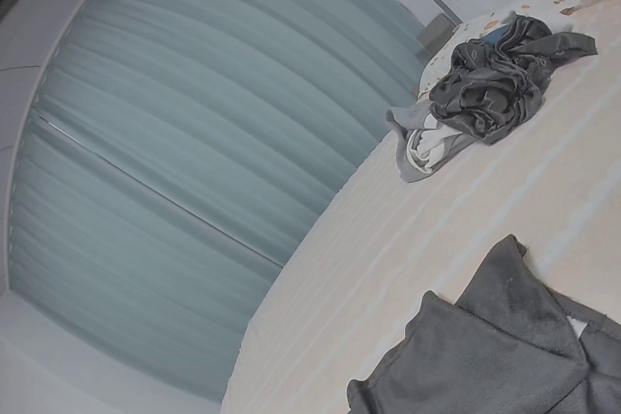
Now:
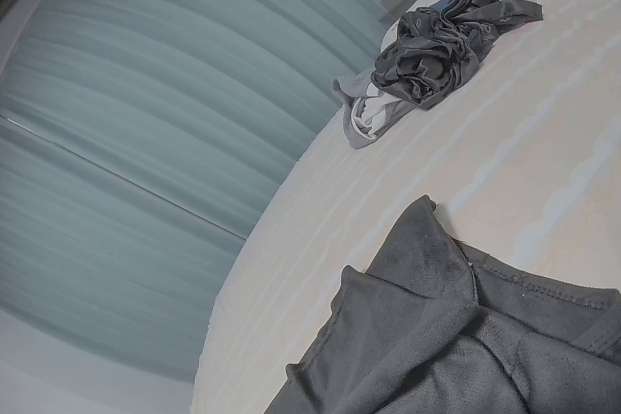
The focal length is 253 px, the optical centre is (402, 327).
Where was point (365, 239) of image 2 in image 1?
[436, 281]
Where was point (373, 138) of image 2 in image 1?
[429, 172]
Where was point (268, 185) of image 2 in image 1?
[306, 215]
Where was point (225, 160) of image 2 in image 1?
[265, 187]
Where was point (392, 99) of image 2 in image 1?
[452, 132]
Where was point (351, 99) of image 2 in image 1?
[405, 130]
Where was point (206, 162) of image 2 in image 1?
[247, 188]
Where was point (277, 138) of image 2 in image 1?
[317, 169]
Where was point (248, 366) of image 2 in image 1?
[286, 404]
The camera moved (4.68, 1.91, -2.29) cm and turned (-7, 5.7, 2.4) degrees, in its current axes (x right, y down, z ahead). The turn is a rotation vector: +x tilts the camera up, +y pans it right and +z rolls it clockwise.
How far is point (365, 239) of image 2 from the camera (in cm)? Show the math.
In image 1: (436, 281)
Lens distortion: small
Corrected for the turn = (436, 281) rotated by (7, -5.7, -2.4) degrees = (409, 248)
Disparity in x = 409 − 365 = 44 px
Pixels from centre = 409 − 402 = 7 px
Depth = (focal length × move right − pixels from centre × move ahead) ÷ disparity = (253 × 4.68 − 7 × (-2.29)) ÷ 44 = (1184.04 − (-16.03)) ÷ 44 = 1200.07 ÷ 44 = 27.3 cm
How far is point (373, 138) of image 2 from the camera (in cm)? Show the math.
In image 1: (429, 172)
Lens distortion: too large to triangulate
Estimated depth ≈ 37.3 cm
